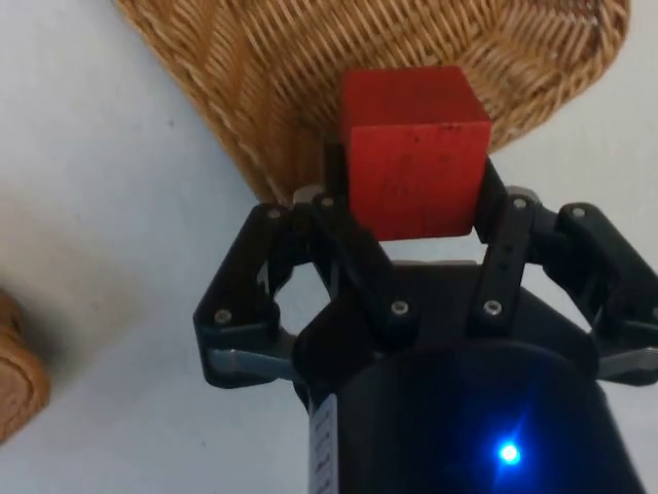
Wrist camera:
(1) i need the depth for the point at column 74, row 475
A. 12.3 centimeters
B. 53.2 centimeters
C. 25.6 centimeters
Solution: B. 53.2 centimeters
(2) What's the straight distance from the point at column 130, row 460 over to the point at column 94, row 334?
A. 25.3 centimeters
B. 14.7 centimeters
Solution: B. 14.7 centimeters
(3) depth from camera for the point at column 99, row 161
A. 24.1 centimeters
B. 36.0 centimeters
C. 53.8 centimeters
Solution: B. 36.0 centimeters
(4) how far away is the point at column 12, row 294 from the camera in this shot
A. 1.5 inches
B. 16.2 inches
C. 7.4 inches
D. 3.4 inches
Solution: B. 16.2 inches
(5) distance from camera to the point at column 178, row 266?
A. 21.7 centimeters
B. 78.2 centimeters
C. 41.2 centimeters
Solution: C. 41.2 centimeters
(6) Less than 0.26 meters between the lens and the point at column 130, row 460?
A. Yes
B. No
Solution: B. No
